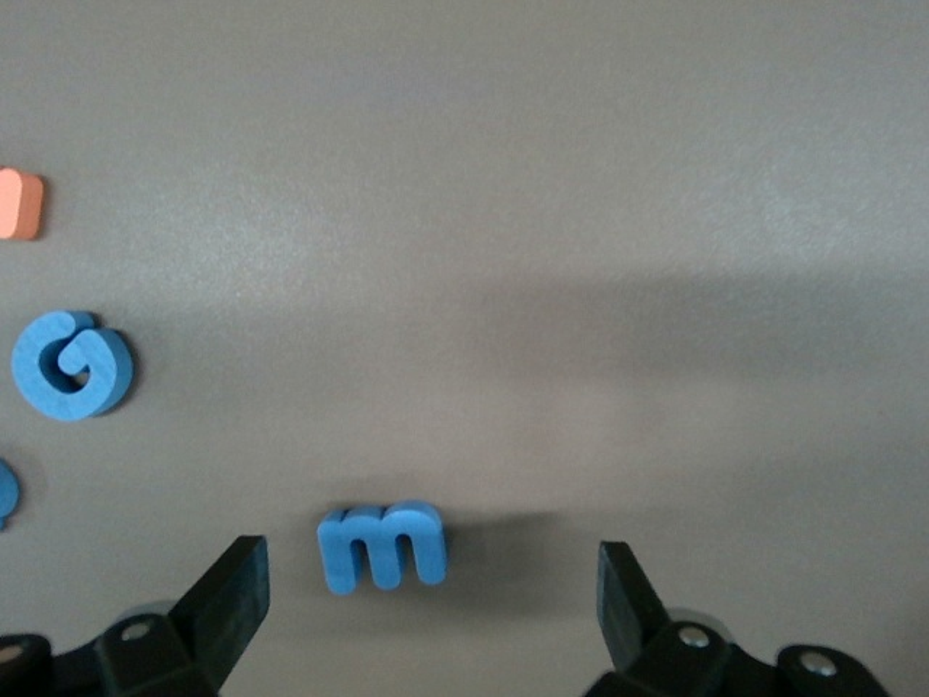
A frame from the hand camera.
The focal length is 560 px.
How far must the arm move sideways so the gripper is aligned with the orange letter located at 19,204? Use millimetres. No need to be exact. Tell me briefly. My estimate is 119 millimetres left.
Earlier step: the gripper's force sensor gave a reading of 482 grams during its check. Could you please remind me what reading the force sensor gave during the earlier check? 482 grams
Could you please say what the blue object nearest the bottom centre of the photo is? It is a blue letter that looks like a lowercase "m".
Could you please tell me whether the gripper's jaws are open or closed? The gripper's jaws are open, with a wide gap between them.
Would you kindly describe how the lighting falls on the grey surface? The lighting is dim and uneven, with soft shadows and faint lighter patches on the surface.
